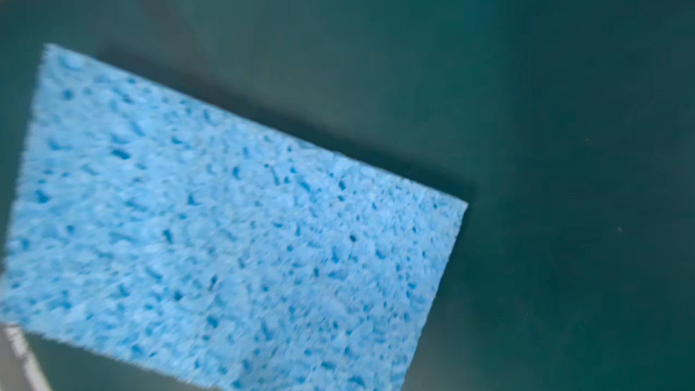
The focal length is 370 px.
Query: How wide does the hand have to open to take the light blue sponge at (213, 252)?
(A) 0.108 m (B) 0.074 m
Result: (B)
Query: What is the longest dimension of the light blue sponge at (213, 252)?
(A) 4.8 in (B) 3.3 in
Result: (A)
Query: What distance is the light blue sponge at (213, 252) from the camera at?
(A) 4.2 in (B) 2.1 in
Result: (A)
